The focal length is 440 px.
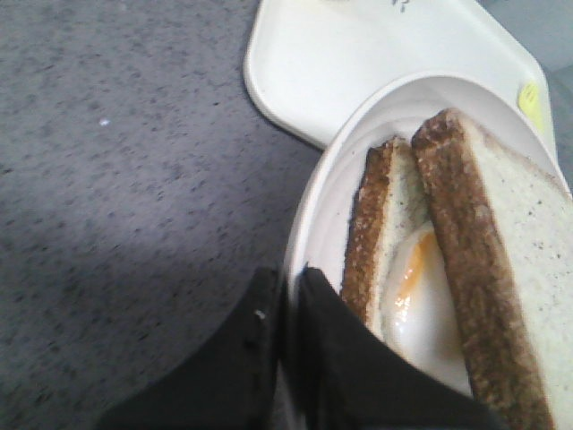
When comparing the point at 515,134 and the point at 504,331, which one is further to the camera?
the point at 515,134

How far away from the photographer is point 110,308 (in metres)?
0.19

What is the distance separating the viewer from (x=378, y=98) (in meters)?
0.16

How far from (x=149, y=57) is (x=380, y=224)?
6.08 inches

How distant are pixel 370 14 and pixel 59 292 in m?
0.32

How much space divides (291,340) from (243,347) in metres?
0.04

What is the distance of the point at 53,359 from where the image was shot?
0.17 m

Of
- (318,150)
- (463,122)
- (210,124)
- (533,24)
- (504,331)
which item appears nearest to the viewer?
(504,331)

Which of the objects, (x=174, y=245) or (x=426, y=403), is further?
(x=174, y=245)

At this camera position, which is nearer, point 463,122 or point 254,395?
point 254,395

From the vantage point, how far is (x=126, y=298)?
19.2 centimetres

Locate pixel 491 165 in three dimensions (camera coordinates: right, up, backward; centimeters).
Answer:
(8.1, 1.2, -17.6)

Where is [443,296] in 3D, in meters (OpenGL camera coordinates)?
(0.064, -0.041, -0.179)

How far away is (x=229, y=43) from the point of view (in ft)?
0.91

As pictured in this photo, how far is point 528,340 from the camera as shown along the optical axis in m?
0.15

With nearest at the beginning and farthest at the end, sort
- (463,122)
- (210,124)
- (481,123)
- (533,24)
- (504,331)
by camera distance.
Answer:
(504,331), (463,122), (481,123), (210,124), (533,24)

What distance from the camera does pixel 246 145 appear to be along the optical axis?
259mm

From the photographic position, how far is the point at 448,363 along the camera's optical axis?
17.4cm

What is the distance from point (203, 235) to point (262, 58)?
13.0 centimetres

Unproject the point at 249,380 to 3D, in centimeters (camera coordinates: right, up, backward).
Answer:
(-0.6, -2.9, -6.8)

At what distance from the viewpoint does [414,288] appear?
0.18 metres

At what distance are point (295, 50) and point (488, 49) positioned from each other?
0.961ft

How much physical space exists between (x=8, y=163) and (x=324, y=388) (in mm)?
171
